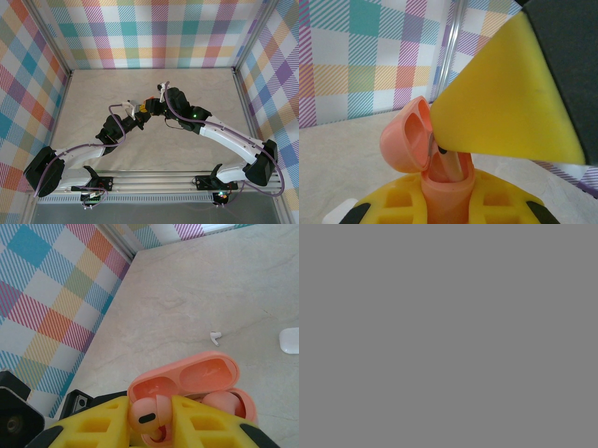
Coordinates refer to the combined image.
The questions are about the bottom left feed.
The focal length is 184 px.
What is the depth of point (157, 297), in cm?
56.3
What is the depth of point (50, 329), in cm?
61.1
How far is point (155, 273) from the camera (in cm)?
62.5
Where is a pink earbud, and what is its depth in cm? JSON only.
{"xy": [146, 413], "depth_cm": 8.1}
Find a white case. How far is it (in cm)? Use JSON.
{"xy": [290, 339], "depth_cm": 30.0}
